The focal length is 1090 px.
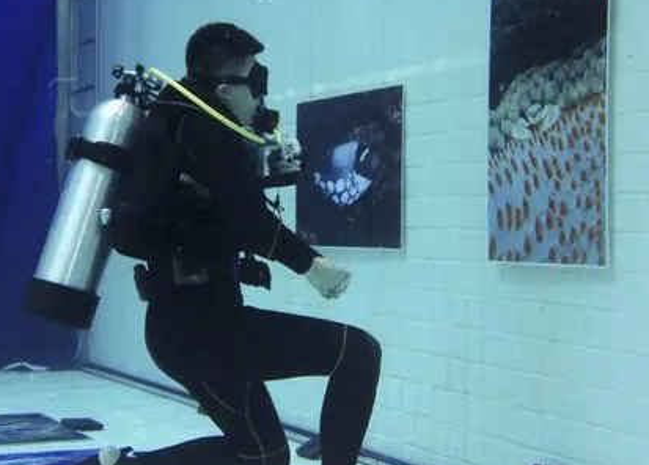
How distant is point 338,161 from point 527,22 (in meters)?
1.34

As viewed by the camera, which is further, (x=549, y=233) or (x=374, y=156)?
(x=374, y=156)

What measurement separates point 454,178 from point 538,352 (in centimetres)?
76

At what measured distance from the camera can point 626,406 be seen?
3429 mm

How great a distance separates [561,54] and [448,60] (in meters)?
0.65

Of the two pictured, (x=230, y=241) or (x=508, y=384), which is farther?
(x=508, y=384)

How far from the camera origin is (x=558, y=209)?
363 centimetres

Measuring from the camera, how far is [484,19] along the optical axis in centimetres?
398

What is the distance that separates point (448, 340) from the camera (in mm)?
4220

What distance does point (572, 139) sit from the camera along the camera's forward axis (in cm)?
358

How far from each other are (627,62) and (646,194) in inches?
16.5

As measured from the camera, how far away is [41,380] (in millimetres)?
7090

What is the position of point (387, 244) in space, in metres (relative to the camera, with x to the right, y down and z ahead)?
(0.26, 0.05, 4.52)

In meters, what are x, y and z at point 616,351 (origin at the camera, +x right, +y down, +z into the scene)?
(0.92, 0.37, 3.46)

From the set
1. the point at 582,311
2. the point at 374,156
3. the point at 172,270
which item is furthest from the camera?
the point at 374,156

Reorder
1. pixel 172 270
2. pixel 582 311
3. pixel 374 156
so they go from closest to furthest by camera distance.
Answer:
pixel 172 270 → pixel 582 311 → pixel 374 156

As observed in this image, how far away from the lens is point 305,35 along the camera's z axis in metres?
5.19

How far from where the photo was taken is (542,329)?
148 inches

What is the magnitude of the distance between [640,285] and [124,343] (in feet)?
14.9

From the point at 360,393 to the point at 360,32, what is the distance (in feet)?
6.73

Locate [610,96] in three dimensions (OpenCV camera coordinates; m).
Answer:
(0.90, -0.43, 3.46)

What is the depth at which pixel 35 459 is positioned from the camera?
4.50m
